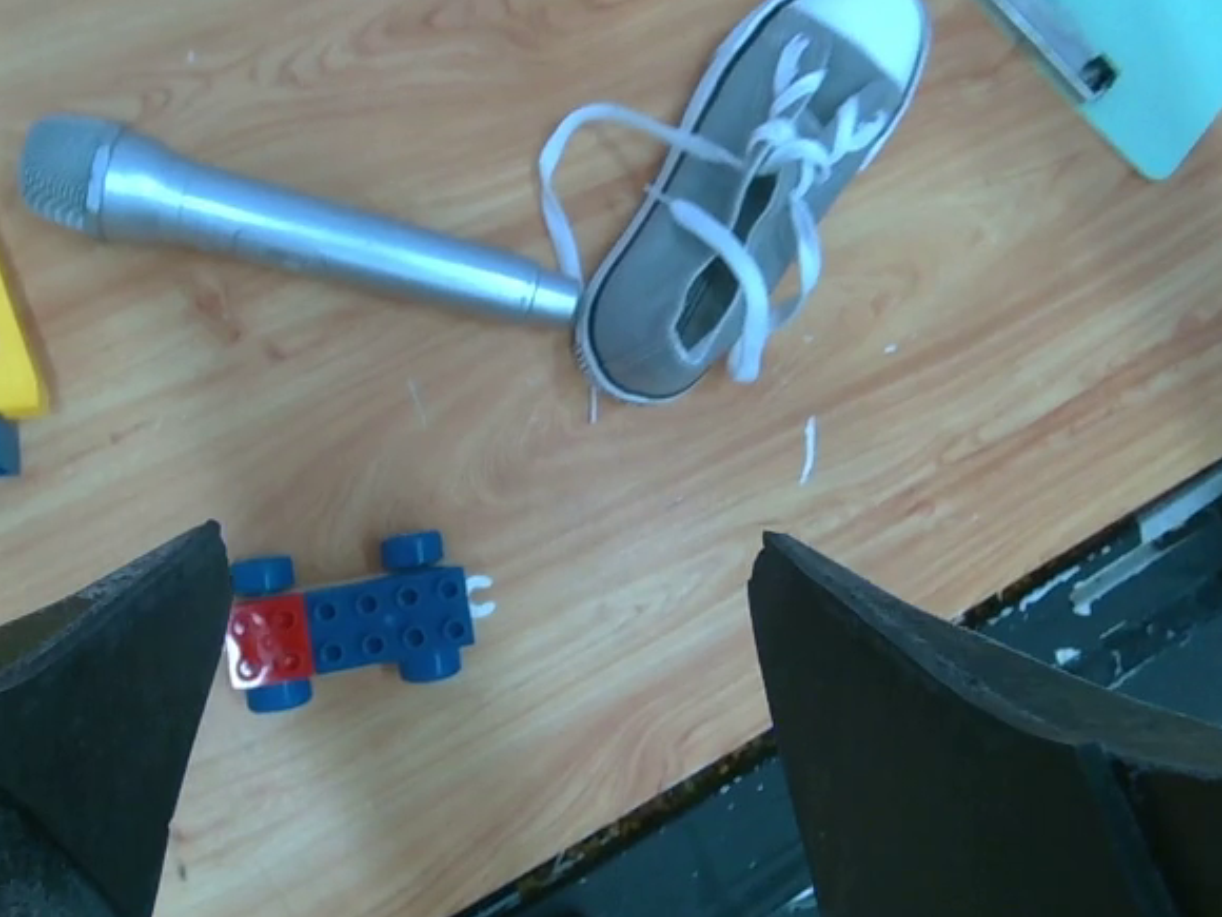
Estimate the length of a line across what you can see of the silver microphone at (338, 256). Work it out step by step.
True size ≈ 21.7 cm
Edge pixels: (24, 153), (536, 322)
Apparent size = √((536 − 24)² + (322 − 153)²) = 539 px
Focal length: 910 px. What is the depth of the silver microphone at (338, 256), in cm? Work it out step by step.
Distance = focal length × true size / apparent size = 910 × 21.7 / 539 = 36.6 cm
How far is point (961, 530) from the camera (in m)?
0.47
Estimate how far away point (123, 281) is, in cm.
39.4
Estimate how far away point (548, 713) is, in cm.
41.5
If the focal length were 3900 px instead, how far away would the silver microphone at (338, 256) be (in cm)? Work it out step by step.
Distance = focal length × true size / apparent size = 3900 × 21.7 / 539 = 157.0 cm
